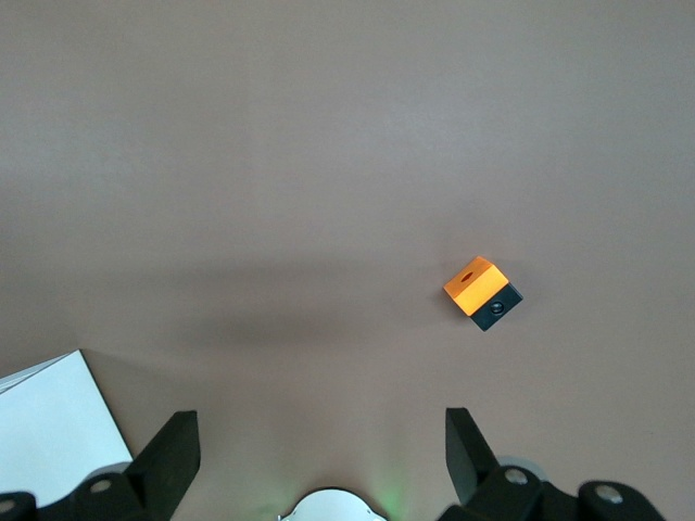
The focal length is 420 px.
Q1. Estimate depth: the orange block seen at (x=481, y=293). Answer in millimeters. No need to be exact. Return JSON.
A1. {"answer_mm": 567}

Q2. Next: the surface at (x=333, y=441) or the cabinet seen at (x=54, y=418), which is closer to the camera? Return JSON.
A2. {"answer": "cabinet seen at (x=54, y=418)"}

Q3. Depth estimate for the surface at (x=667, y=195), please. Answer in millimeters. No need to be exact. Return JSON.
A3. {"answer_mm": 609}

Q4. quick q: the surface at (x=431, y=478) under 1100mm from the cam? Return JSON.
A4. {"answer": true}

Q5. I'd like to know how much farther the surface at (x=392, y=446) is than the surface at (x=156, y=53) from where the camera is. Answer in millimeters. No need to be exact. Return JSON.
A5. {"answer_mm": 105}

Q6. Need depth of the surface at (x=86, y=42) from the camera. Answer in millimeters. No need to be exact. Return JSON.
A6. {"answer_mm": 589}

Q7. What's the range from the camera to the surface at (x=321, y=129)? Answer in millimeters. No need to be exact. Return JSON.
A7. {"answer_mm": 605}

